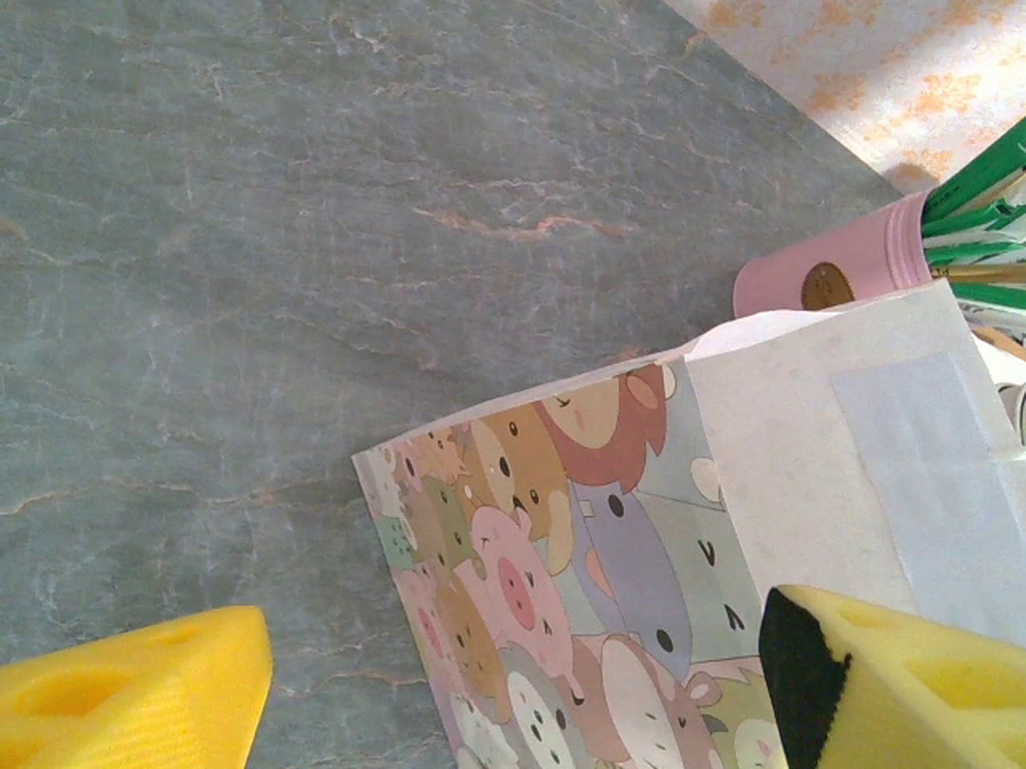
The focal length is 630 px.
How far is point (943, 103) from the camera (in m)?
0.597
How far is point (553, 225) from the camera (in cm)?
46.0
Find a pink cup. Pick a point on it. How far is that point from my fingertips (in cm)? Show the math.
Where the fingertips would meet: at (513, 619), depth ≈ 9.4 cm
Pink cup: at (871, 257), depth ≈ 43.0 cm
Ahead = object depth - fingertip depth = 43.0 - 9.4 = 33.6 cm
Right of the fingertips ≈ 25.1 cm
Down from the fingertips ≈ -12.4 cm
Straight-line distance = √(ahead² + right² + down²) = √(33.6² + 25.1² + (-12.4)²) = 43.7 cm
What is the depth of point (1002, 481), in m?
0.194
